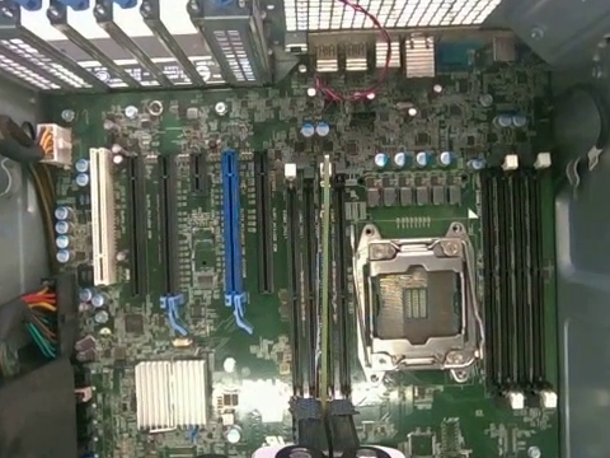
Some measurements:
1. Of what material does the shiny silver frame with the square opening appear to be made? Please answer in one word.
Metal
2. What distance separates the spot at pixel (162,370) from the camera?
31.8cm
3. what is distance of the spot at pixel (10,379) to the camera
24.6cm
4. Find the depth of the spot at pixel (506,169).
31.2cm
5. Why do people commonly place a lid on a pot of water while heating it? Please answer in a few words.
To make it boil faster
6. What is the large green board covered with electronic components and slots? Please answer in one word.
Motherboard
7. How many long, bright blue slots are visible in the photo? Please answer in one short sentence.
There is one long, bright blue slot.
